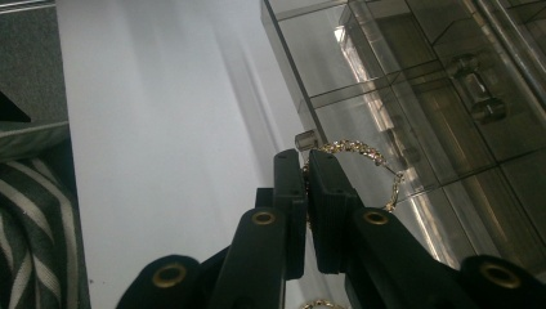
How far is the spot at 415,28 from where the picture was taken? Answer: Roughly 16.6 cm.
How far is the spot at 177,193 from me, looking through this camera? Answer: Roughly 18.8 cm.
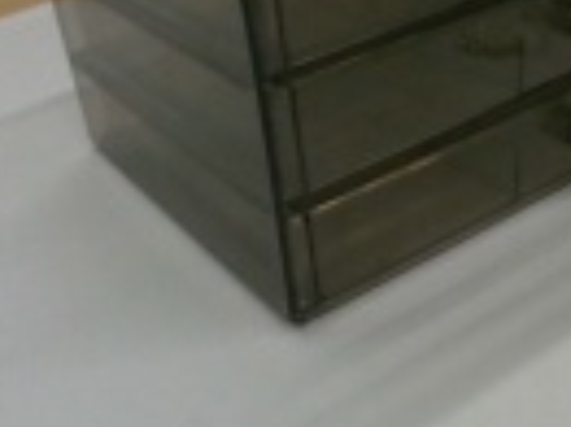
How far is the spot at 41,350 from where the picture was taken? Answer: Roughly 26.2 cm.
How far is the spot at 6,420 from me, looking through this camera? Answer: Roughly 24.1 cm.
